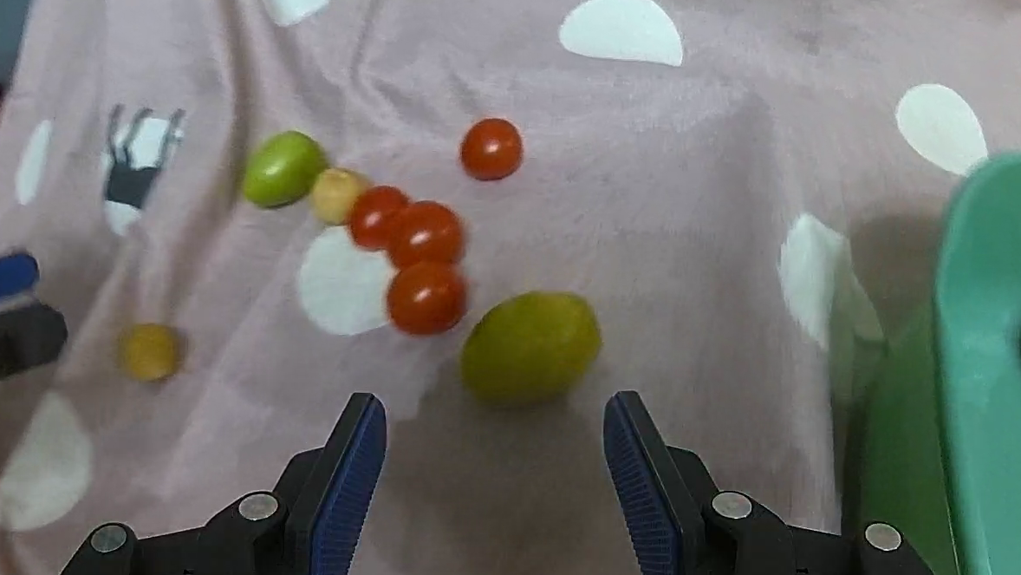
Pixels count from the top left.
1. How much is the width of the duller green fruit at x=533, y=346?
Something like 4 cm.
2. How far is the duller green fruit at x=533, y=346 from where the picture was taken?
About 16 cm.
